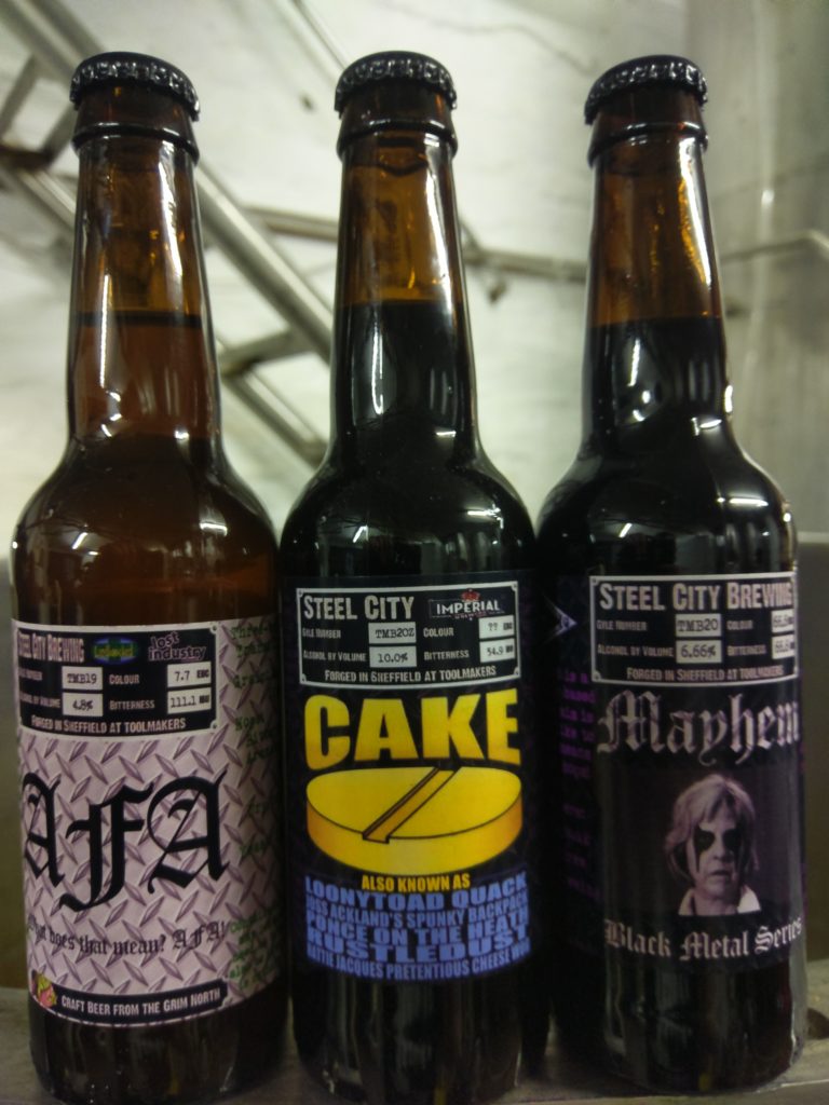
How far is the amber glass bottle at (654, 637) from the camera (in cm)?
20.2
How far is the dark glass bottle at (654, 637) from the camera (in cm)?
20.2
